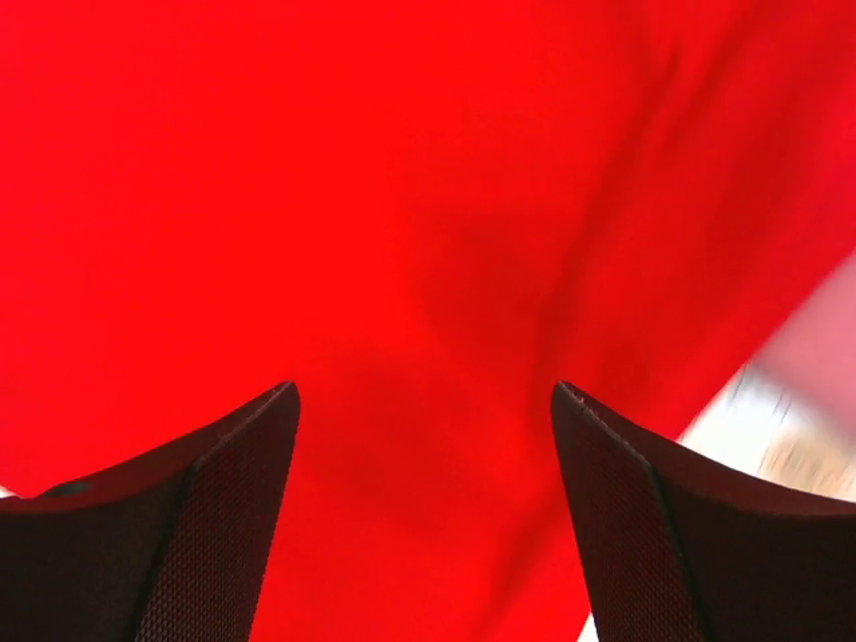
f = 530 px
fingertips—the red cloth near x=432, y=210 distance?
[1] 16.9 centimeters
[2] 4.2 centimeters
[3] 10.6 centimeters
[4] 6.7 centimeters
[3] 10.6 centimeters
